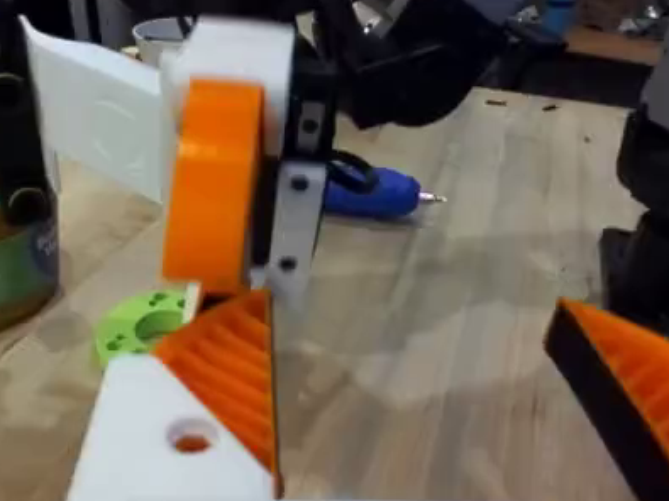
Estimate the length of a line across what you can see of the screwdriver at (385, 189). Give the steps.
True size ≈ 4.6 cm
Edges: (385, 168), (385, 219)
Size in pixels = 219 − 168 = 51 px
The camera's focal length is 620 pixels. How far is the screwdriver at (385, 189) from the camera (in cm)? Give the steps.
Depth = focal length × true size / size in pixels = 620 × 4.6 / 51 = 55.9 cm
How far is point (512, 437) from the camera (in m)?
0.370
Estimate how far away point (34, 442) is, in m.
0.355
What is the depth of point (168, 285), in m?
0.484
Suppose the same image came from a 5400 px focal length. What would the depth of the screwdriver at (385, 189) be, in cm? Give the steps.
Depth = focal length × true size / size in pixels = 5400 × 4.6 / 51 = 487.1 cm
